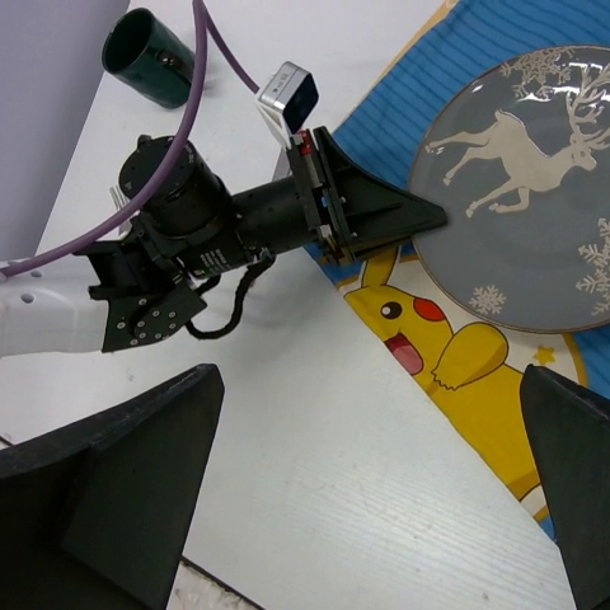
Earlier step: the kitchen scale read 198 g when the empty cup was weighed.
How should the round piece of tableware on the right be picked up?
Grip it gently by its rim and keep it level, since it could chip or break if dropped.

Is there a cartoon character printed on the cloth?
Yes, a yellow one.

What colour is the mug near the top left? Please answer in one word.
Green

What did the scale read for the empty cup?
198 g

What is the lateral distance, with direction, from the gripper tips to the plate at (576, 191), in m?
About 0.151m right.

